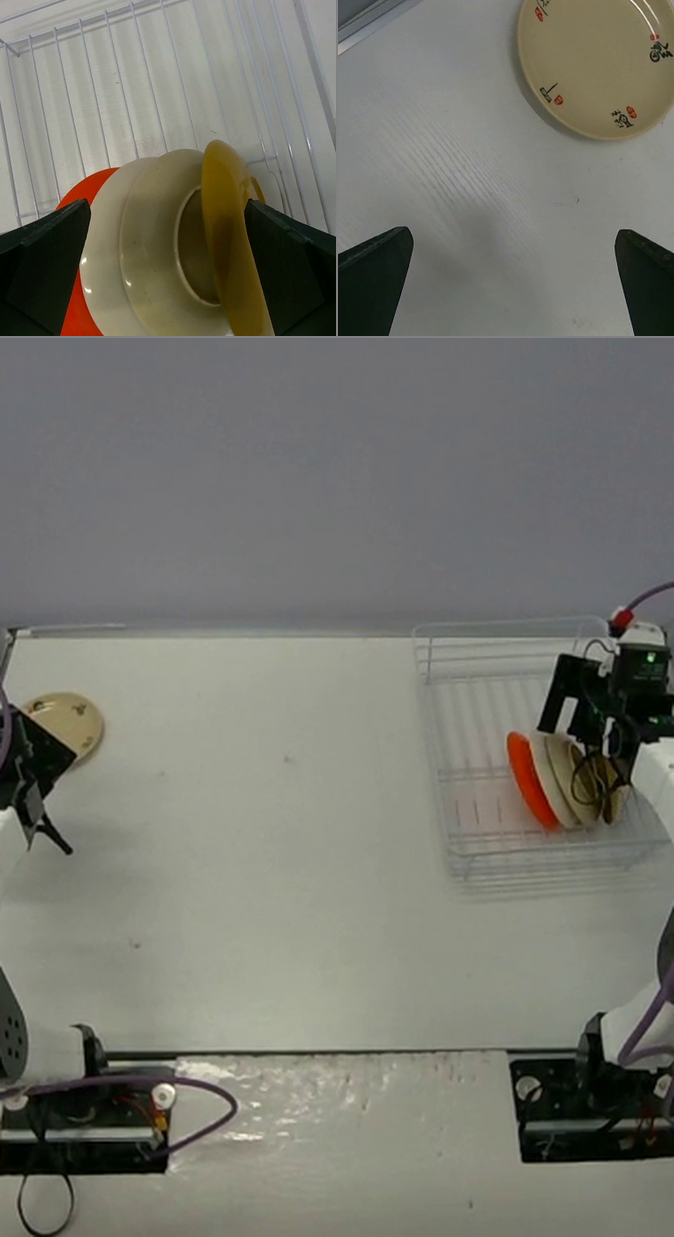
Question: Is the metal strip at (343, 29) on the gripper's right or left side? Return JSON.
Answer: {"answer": "left"}

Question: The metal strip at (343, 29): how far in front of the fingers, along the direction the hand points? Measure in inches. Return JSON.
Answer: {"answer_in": 6.6}

